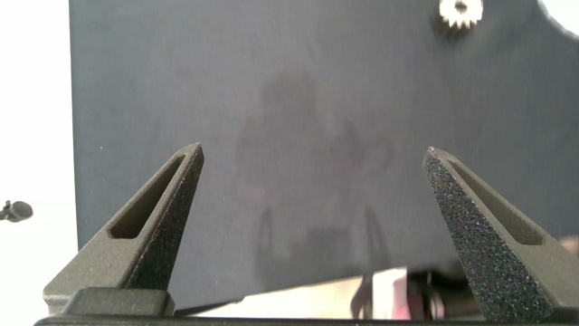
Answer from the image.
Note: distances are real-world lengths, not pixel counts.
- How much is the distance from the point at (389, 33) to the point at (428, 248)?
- 23.8 cm
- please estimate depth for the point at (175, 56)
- 35.7 cm
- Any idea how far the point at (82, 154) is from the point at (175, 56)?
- 16.1 cm
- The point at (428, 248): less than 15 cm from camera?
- no
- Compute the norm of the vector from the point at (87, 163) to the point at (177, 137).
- 11.3 cm
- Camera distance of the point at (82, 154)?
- 34.6 cm
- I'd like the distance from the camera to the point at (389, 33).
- 33.4 cm
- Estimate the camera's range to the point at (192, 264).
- 31.2 cm
